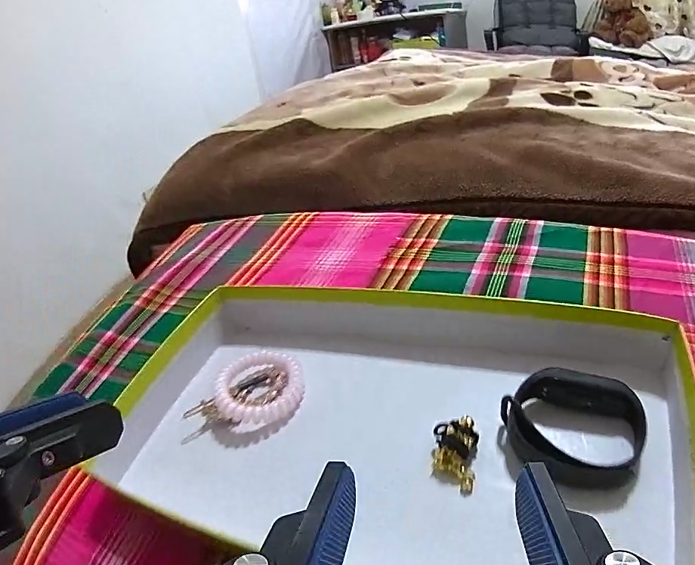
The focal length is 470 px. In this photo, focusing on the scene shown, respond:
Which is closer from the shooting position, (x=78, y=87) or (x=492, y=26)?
(x=78, y=87)

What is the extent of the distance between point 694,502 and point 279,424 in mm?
196

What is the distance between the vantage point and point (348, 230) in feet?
1.303

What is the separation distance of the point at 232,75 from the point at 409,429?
2044 millimetres

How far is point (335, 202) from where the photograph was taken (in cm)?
72.0

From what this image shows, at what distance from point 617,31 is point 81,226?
262.1cm

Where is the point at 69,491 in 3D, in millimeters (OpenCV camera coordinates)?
(-174, 113, 223)

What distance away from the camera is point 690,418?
0.483ft

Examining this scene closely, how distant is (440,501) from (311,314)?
0.139 meters

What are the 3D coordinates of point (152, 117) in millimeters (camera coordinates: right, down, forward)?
(-743, -634, 1569)

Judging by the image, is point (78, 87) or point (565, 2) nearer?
point (78, 87)

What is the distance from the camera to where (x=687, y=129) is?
69.7 centimetres

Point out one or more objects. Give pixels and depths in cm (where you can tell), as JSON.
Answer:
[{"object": "black band", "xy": [576, 430]}, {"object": "tray", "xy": [693, 457], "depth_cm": 13.4}, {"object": "gold-black trinket", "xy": [456, 453], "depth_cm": 18.0}]

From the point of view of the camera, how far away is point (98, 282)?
144.0 centimetres

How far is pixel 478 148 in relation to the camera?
26.99 inches

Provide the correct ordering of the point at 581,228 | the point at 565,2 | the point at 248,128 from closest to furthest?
the point at 581,228
the point at 248,128
the point at 565,2

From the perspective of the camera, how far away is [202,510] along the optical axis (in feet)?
0.639

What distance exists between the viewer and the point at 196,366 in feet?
0.931
